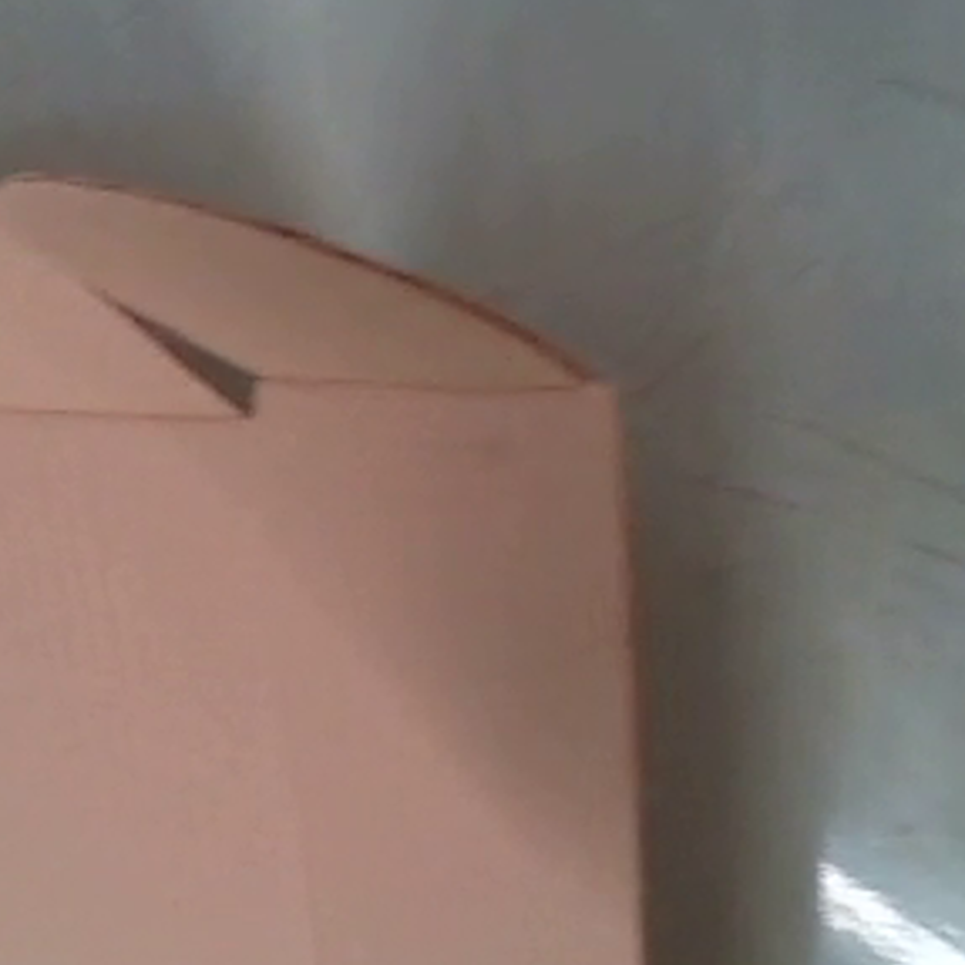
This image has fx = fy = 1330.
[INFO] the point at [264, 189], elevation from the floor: 0 cm
